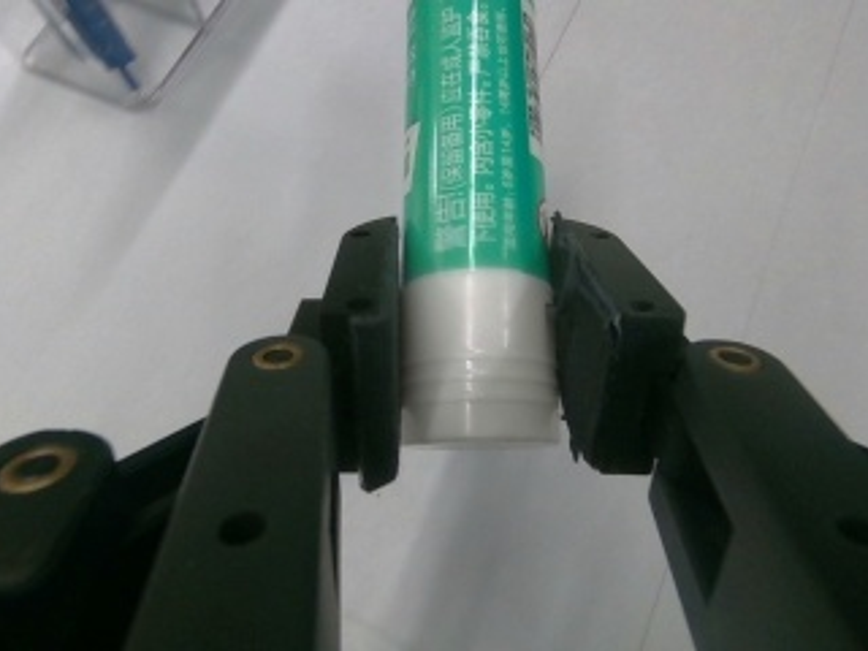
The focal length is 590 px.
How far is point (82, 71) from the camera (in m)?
0.215
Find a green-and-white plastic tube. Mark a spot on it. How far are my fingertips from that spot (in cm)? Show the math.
Where the fingertips would meet: pixel (459, 300), depth ≈ 10.8 cm
Green-and-white plastic tube: pixel (478, 389), depth ≈ 8.3 cm
Forward = object depth - fingertip depth = 8.3 - 10.8 = -2.5 cm
Right of the fingertips ≈ 0.2 cm
Down from the fingertips ≈ 1.4 cm
Straight-line distance = √(forward² + right² + down²) = √((-2.5)² + 0.2² + 1.4²) = 2.9 cm
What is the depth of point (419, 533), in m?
0.161
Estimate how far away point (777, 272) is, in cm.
18.2
